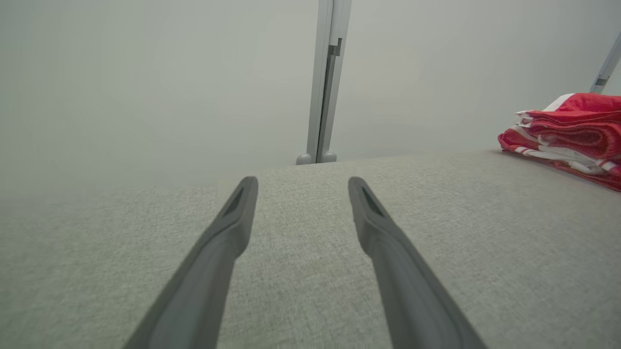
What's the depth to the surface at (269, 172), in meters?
0.267 m.

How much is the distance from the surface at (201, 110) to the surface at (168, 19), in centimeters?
15.9 cm.

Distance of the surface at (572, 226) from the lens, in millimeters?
195 mm.

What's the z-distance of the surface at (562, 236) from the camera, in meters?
0.181 m.

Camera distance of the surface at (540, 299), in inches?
5.1 in.

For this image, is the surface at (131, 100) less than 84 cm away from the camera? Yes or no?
Yes.

